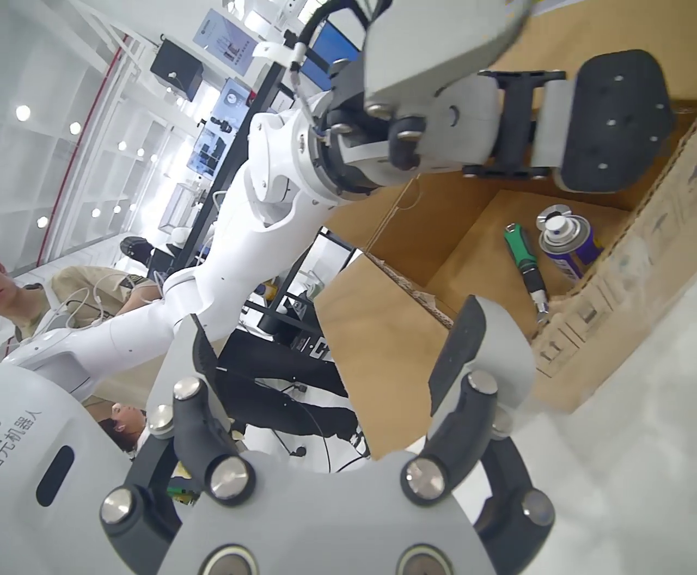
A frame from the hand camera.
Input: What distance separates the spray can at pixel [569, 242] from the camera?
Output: 234mm
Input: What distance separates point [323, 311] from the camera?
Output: 410mm
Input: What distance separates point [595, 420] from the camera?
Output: 246mm
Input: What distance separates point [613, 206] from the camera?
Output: 283mm
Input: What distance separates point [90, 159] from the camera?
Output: 4110mm
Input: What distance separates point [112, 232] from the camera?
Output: 5016mm
